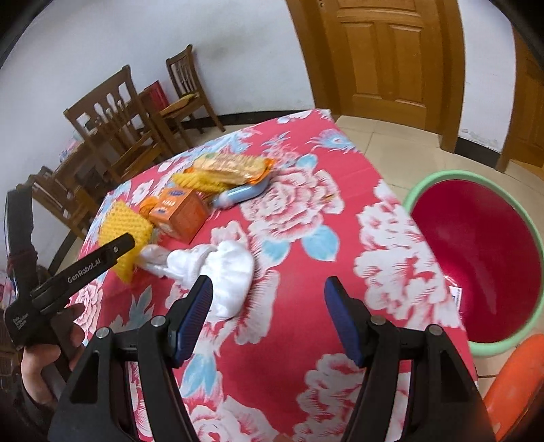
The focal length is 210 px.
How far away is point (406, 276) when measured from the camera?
5.52 inches

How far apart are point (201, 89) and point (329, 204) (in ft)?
5.95

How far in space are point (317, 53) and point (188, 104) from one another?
108.0 cm

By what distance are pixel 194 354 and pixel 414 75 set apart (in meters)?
1.59

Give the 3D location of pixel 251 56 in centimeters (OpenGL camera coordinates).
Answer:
(-13.6, 121.7, -113.8)

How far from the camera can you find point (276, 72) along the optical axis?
1.18 meters

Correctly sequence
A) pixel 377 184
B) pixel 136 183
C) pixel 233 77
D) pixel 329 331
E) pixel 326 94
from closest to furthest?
pixel 329 331, pixel 377 184, pixel 136 183, pixel 326 94, pixel 233 77

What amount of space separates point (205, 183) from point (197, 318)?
0.552 ft

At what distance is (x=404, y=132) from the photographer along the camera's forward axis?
110.1 cm

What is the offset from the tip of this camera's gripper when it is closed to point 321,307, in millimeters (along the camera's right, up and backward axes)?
(39, -27, -20)

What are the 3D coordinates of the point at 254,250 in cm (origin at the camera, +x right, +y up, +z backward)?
(-1.5, -2.4, -20.0)

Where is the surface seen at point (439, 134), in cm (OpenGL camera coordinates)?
(117.7, 62.9, -99.0)

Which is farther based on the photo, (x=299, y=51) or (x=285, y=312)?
(x=299, y=51)

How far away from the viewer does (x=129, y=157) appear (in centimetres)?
96.8

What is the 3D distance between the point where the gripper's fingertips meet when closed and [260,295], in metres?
0.05

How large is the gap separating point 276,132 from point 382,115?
4.352 ft

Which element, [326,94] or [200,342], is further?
[326,94]

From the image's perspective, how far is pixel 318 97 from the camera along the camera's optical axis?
3.887 feet

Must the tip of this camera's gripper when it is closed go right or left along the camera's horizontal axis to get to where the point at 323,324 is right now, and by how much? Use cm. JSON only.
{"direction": "right", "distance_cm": 3.9}

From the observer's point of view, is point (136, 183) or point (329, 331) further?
point (136, 183)

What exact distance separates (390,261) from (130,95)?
1281 millimetres

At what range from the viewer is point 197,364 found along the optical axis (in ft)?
0.47

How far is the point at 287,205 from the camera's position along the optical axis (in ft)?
0.73

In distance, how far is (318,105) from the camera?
4.073 feet

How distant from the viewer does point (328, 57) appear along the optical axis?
1031mm

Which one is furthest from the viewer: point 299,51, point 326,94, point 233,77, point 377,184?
point 233,77

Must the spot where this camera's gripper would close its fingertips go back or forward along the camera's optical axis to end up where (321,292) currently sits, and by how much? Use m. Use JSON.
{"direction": "forward", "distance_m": 0.028}
